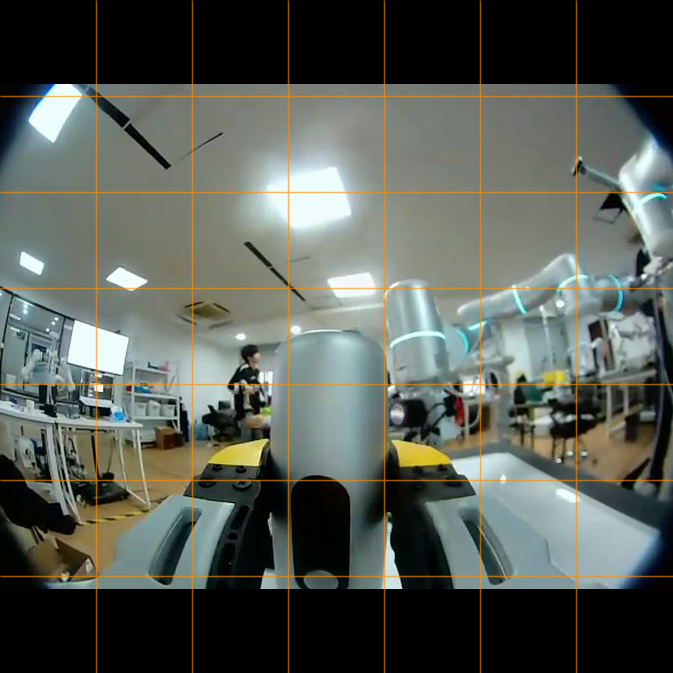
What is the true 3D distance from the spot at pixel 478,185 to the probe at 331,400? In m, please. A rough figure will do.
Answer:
about 2.5 m
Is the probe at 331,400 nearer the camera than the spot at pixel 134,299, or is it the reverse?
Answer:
the probe at 331,400
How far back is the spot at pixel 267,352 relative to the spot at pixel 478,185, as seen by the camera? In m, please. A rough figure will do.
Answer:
about 4.1 m
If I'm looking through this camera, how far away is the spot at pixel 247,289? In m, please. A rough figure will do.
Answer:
about 3.5 m
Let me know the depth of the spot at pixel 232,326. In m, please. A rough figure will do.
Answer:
about 4.8 m
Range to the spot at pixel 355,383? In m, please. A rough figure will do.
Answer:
about 0.1 m
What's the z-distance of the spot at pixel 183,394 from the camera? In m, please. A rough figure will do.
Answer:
about 4.3 m
